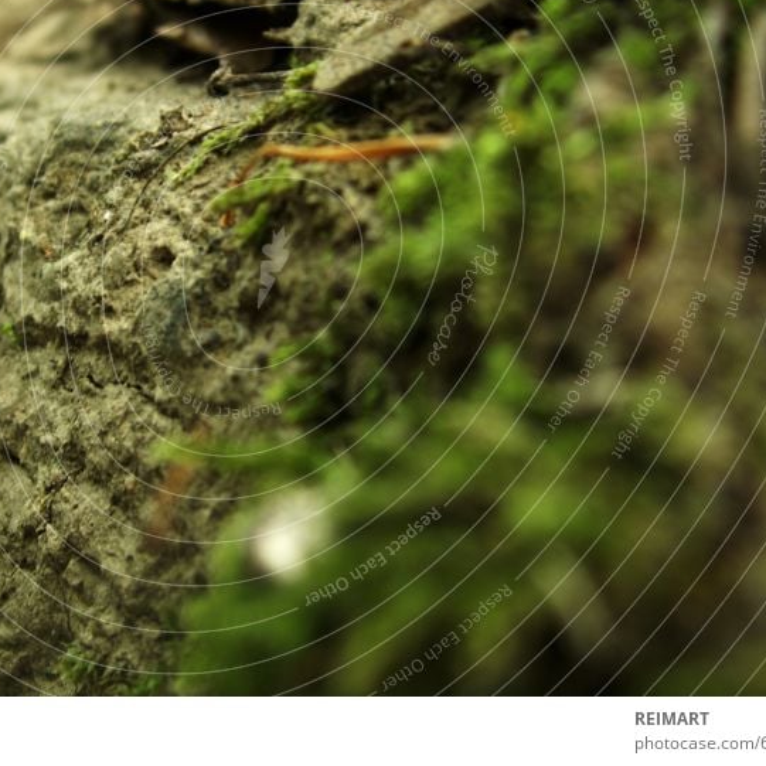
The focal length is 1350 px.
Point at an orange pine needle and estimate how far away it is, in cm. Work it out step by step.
Pixel: (360, 149)
Opposite edges: (256, 155), (455, 140)
Apparent size = √((455 − 256)² + (155 − 140)²) = 200 px
True size ≈ 2.8 cm
Depth = focal length × true size / apparent size = 1350 × 2.8 / 200 = 18.9 cm
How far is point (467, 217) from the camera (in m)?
0.181
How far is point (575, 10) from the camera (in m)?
0.194
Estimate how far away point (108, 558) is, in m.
0.200
